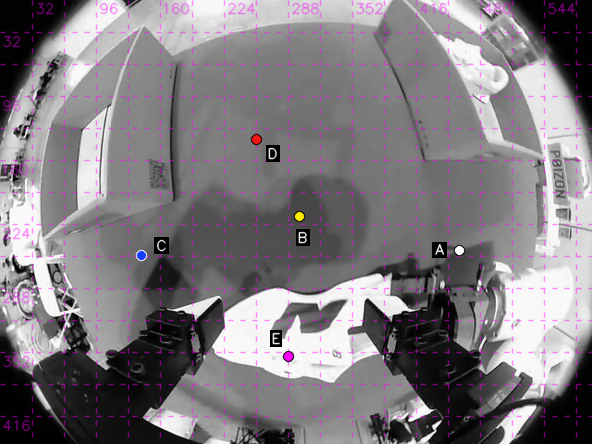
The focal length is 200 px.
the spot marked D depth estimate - 10.1 inches
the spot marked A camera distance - 10.8 inches
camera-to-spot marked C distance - 10.8 inches
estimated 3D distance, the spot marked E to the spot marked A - 13.9 inches
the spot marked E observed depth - 7.9 inches
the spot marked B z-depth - 10.6 inches
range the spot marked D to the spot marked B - 5.0 inches
